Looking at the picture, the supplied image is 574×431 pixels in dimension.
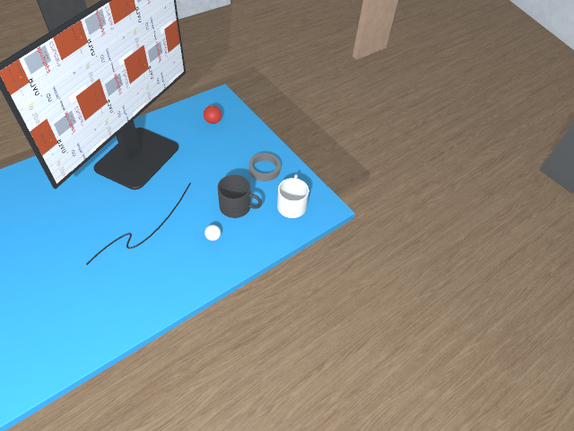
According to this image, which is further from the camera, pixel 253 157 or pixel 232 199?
pixel 253 157

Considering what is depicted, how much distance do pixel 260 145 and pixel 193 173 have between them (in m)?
0.240

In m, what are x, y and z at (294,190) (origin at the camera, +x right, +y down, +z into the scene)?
(0.023, -0.072, 1.338)

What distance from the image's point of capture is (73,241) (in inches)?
48.06

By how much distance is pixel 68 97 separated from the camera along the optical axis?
3.489ft

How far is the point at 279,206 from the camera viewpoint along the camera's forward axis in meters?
1.297

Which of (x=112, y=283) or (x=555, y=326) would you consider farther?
(x=555, y=326)

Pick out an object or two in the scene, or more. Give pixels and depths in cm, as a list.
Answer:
- mug [236,190]: 133.5 cm
- monitor [97,89]: 113.5 cm

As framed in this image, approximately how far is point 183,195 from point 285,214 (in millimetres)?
303

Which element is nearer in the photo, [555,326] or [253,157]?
[253,157]

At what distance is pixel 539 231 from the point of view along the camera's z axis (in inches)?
99.45

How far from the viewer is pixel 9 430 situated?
5.876 feet

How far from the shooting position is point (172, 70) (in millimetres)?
1384

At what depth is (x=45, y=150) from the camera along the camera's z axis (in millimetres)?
1065

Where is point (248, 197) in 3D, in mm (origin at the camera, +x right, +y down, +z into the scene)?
(-105, -51, 1263)

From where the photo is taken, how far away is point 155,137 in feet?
4.775

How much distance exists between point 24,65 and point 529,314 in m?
2.284

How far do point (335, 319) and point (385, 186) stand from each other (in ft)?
2.990
